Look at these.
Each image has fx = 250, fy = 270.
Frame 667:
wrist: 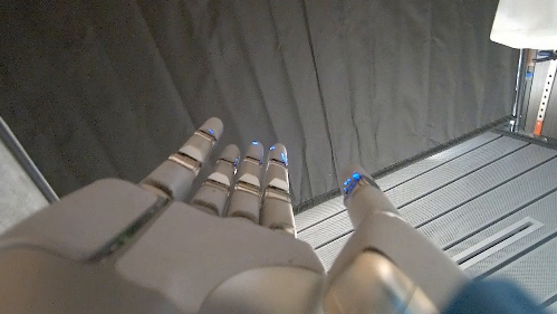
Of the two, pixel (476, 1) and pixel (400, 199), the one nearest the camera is pixel (476, 1).
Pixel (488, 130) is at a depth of 0.979m.
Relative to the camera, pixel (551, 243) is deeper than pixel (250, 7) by 0.694m.
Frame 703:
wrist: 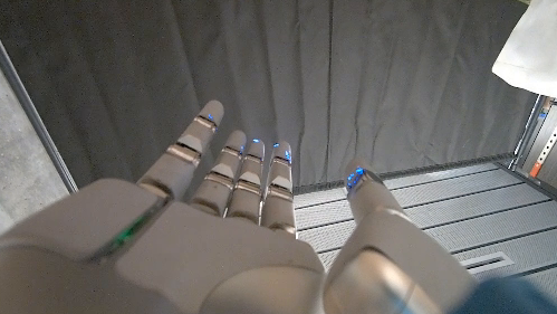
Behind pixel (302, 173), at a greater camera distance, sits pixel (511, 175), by 1.166m.
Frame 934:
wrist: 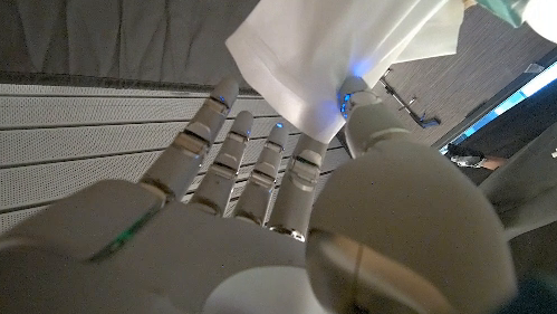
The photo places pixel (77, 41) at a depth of 0.552m.
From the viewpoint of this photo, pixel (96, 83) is 0.639m away.
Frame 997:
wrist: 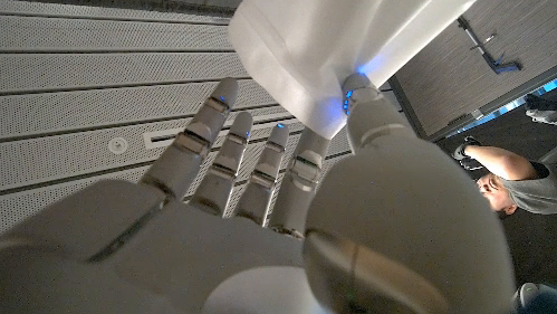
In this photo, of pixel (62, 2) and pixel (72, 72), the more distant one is pixel (72, 72).
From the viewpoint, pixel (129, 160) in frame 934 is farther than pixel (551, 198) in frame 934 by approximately 0.392m.
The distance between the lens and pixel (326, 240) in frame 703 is 1.647m.
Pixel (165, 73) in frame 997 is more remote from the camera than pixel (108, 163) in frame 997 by 0.263m.
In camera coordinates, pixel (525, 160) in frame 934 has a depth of 0.990m.
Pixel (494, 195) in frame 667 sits 1.637m from the camera.
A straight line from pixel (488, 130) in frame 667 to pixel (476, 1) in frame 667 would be 0.458m long.
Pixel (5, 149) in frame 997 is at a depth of 1.006m.
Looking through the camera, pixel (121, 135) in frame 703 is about 0.683m away.
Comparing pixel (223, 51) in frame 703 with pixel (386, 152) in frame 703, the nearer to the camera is pixel (223, 51) in frame 703.
